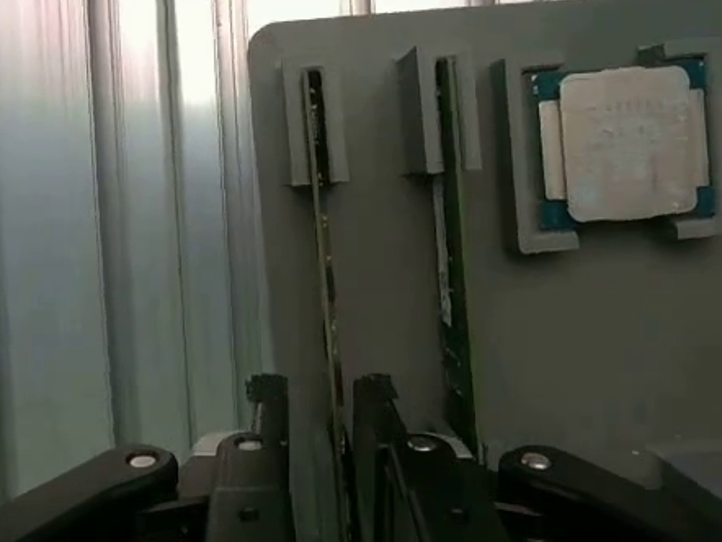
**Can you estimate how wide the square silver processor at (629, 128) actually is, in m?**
approximately 0.041 m

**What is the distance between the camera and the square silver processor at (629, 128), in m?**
approximately 0.184 m

